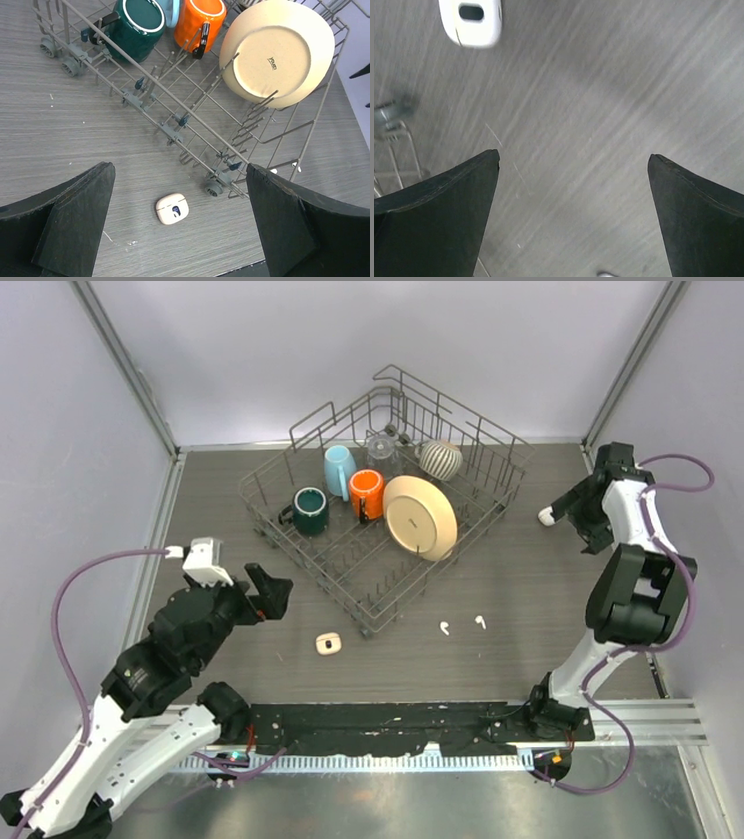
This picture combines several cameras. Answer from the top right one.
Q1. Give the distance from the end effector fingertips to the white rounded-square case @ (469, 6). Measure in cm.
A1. 13.3 cm from the fingertips.

